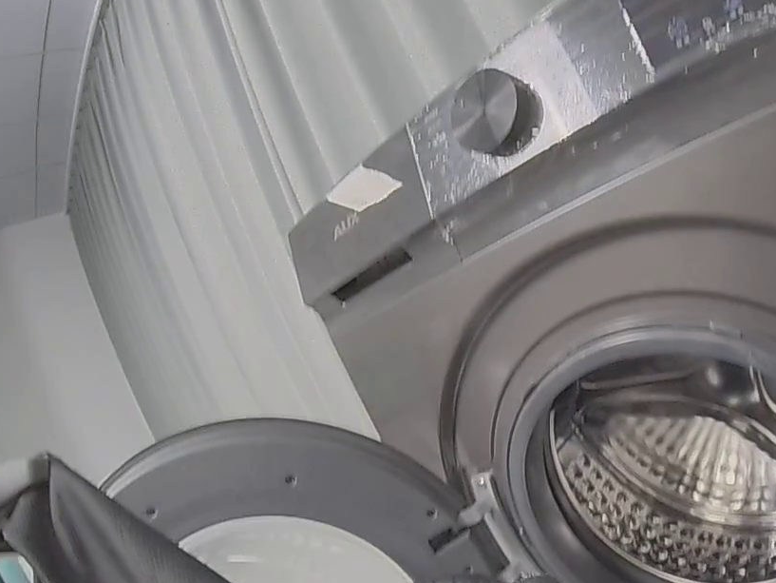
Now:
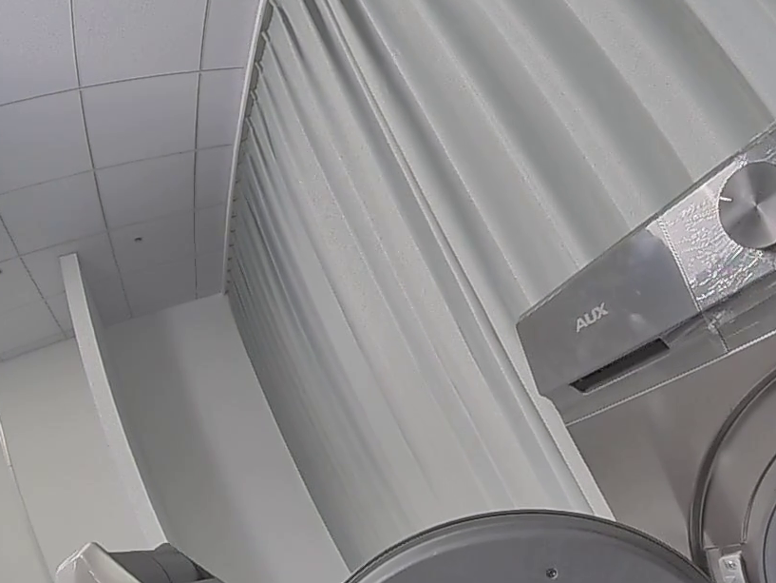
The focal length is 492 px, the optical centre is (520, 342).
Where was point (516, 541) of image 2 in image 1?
[255, 445]
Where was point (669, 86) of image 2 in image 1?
[504, 18]
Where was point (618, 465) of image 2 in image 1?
[376, 381]
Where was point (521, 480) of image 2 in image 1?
[348, 413]
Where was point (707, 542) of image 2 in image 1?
[461, 461]
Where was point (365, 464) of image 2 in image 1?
[202, 398]
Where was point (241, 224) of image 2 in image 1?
[86, 138]
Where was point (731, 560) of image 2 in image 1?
[483, 479]
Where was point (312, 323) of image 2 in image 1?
[150, 247]
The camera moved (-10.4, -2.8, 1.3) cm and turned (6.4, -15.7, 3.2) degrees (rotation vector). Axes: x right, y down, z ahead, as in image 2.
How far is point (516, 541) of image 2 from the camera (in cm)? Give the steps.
Match in image 1: (255, 445)
Lens distortion: too large to triangulate
Depth ≈ 40.1 cm
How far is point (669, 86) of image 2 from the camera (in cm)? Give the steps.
Match in image 1: (504, 18)
Lens distortion: too large to triangulate
Depth ≈ 80.5 cm
